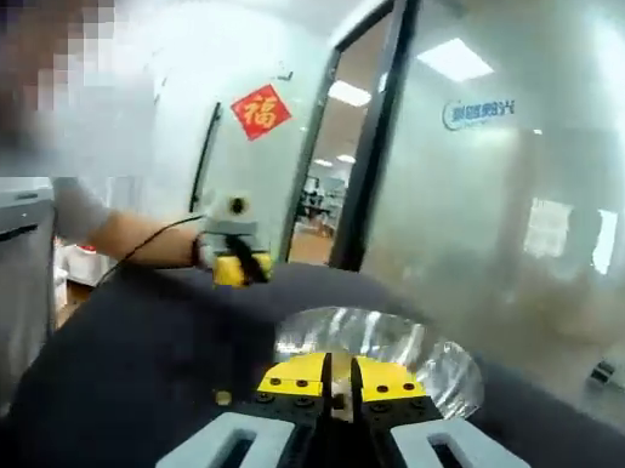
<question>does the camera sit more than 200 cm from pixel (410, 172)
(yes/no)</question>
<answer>No.</answer>
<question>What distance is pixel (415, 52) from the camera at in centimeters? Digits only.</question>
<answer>76.3</answer>
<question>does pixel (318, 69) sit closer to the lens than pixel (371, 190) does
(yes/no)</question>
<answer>No.</answer>
